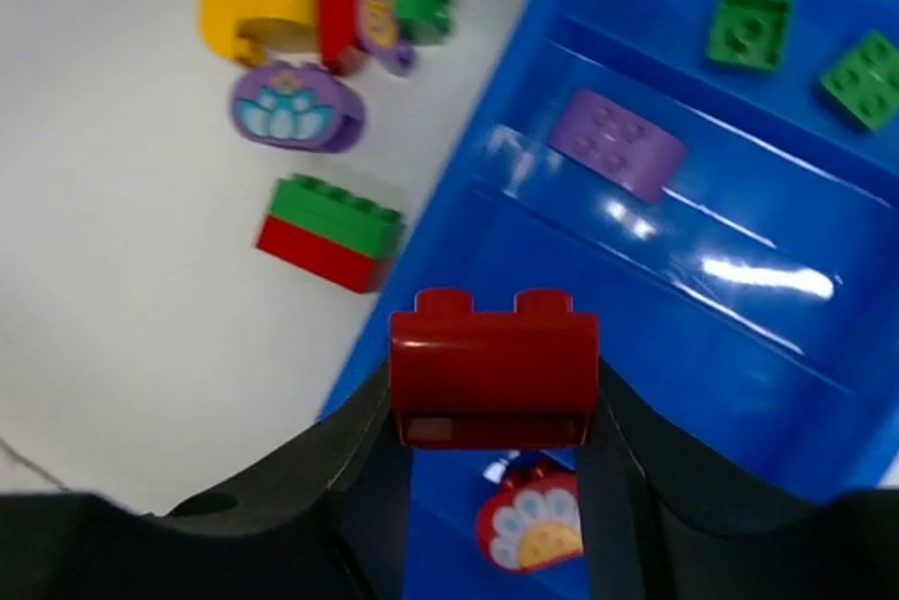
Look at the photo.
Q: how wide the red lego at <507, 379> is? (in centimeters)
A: Approx. 2.2 centimeters.
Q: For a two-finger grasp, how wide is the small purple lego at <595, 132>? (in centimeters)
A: Approx. 3.1 centimeters.
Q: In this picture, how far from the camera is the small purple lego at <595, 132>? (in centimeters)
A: Approx. 32.7 centimeters.
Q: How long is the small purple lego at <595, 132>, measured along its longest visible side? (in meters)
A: Approx. 0.057 meters.
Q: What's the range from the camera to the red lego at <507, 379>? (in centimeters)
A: Approx. 10.9 centimeters.
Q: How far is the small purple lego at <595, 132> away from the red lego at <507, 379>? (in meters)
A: Approx. 0.235 meters.
